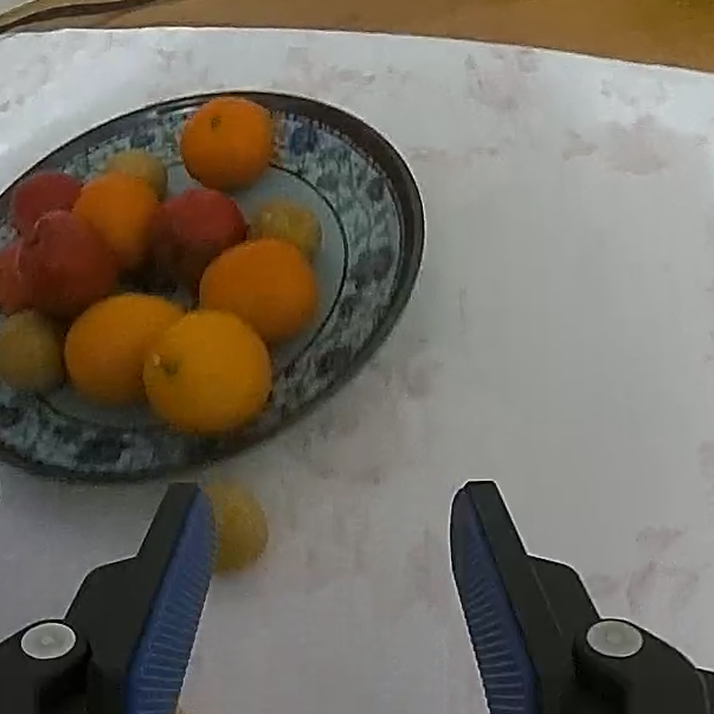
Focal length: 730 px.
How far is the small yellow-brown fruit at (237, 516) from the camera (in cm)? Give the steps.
Actual size ≈ 2.2 cm
Edge pixels: (232, 483), (245, 569)
Size in pixels = √((245 − 232)² + (569 − 483)²) = 87 px
Depth = focal length × actual size ÷ size in pixels = 730 × 2.2 ÷ 87 = 18.5 cm
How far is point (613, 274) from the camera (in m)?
0.23
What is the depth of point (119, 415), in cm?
21.6
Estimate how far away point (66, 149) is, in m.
0.29
